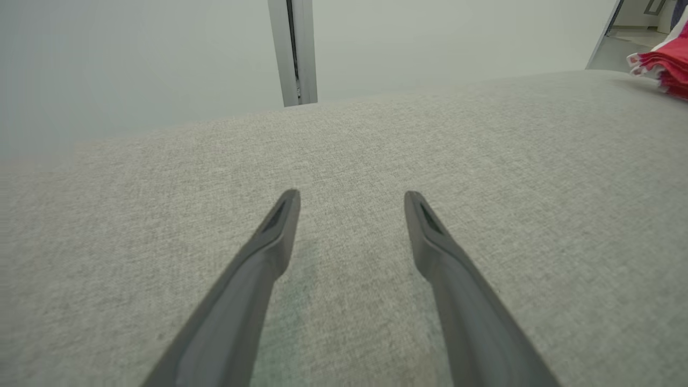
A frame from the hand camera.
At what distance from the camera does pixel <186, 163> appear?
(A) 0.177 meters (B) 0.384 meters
(A) 0.177 meters
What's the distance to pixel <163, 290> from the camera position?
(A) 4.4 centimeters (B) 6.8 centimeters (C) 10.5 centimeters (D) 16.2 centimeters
(C) 10.5 centimeters
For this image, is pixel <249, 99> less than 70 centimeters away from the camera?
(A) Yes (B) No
(A) Yes
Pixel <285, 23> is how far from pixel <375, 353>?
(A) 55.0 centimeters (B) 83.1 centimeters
(A) 55.0 centimeters
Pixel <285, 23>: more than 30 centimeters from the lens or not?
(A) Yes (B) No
(A) Yes
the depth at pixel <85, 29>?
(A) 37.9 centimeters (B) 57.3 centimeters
(A) 37.9 centimeters
